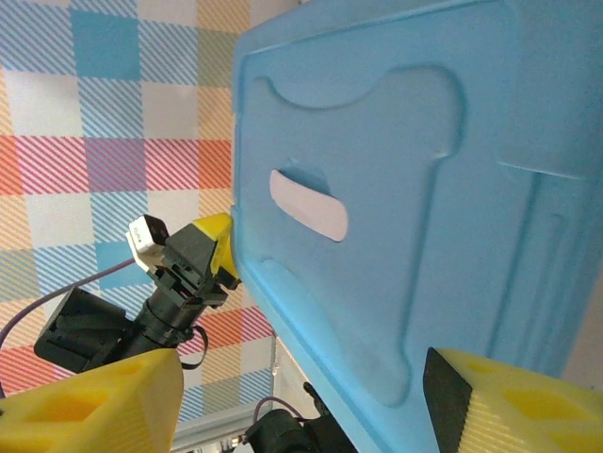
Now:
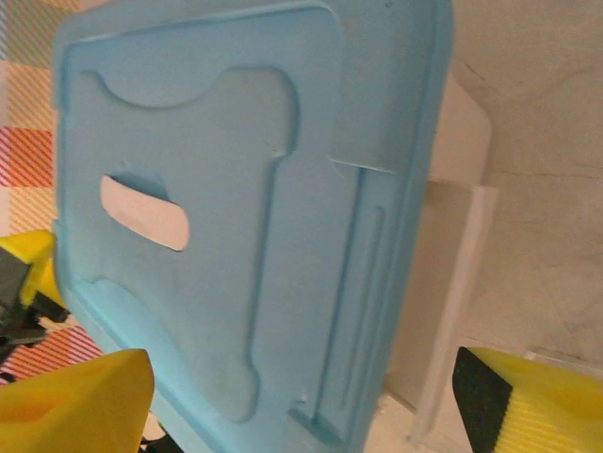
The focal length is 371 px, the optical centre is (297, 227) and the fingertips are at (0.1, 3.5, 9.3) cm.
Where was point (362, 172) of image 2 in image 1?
[537, 177]
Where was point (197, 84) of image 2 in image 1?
[360, 85]
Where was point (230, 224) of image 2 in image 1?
[389, 219]
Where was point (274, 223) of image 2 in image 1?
[436, 222]
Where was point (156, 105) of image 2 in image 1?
[321, 106]
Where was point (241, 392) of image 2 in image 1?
[392, 378]
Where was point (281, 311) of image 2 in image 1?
[440, 309]
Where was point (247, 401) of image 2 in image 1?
[398, 388]
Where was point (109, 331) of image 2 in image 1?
[275, 305]
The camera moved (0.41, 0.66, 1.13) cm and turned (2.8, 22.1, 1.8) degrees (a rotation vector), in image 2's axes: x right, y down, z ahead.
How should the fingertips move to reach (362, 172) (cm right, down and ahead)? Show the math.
Match in image 1: (537, 177)
Lens distortion: small
With the camera's turn undone = (537, 177) rotated by (-2.8, -22.1, -1.8) degrees = (366, 197)
Parallax in y = 197 - 172 = 25 px
Pixels from centre = 197 - 227 = -30 px
Depth = (focal length * move down - pixels from centre * move ahead) / parallax = (371 * 0.66 - (-30) * 1.13) / 25 = (244.86 - (-33.9)) / 25 = 278.76 / 25 = 11.2 cm
Right of the camera = (x - centre x) * depth / focal length = (362 - 297) * 11.2 / 371 = 2.0 cm
Down from the camera = (y - centre y) * depth / focal length = (172 - 227) * 11.2 / 371 = -1.7 cm
Offset = (right, down, depth) - fingertips = (2.0, -1.7, 11.2) - (0.1, 3.5, 9.3) = (1.9, -5.2, 1.9) cm
Between the fingers? no
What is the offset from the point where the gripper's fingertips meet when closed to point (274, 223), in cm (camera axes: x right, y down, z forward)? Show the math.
Match in image 1: (436, 222)
Lens distortion: small
With the camera's turn undone = (436, 222) rotated by (-2.8, -22.1, -1.8) degrees = (287, 238)
Parallax in y = 238 - 223 = 15 px
Pixels from centre = 238 - 227 = 11 px
Depth = (focal length * move down - pixels from centre * move ahead) / parallax = (371 * 0.66 - 11 * 1.13) / 15 = (244.86 - 12.43) / 15 = 232.43 / 15 = 15.5 cm
Right of the camera = (x - centre x) * depth / focal length = (274 - 297) * 15.5 / 371 = -1.0 cm
Down from the camera = (y - centre y) * depth / focal length = (223 - 227) * 15.5 / 371 = -0.2 cm
Offset = (right, down, depth) - fingertips = (-1.0, -0.2, 15.5) - (0.1, 3.5, 9.3) = (-1.1, -3.7, 6.2) cm
Between the fingers? no
